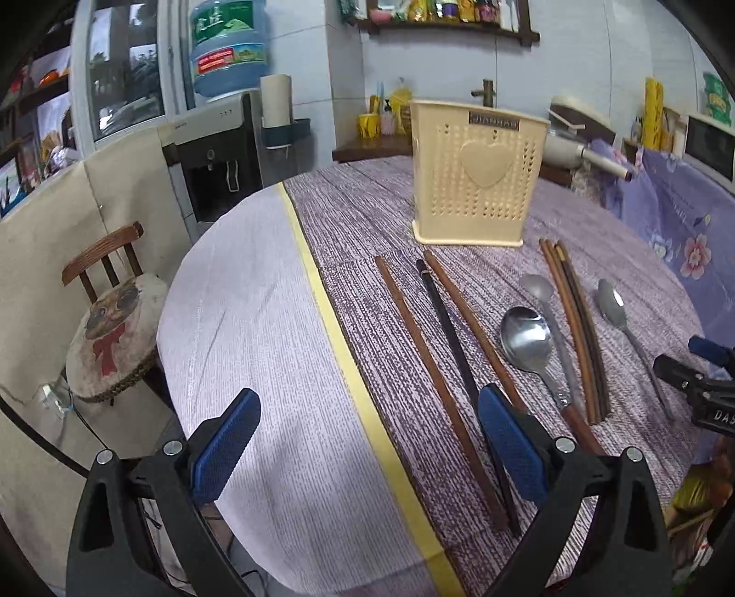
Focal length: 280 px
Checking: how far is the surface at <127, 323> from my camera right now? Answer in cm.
It's about 38.1 cm away.
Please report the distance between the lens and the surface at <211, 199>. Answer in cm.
I'd say 80.8 cm.
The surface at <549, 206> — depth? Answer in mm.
400 mm, roughly.
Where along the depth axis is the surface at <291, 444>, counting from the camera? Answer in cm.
It's roughly 14.3 cm from the lens.
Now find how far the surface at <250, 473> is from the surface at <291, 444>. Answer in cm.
Roughly 3.1 cm.
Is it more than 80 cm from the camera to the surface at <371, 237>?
no
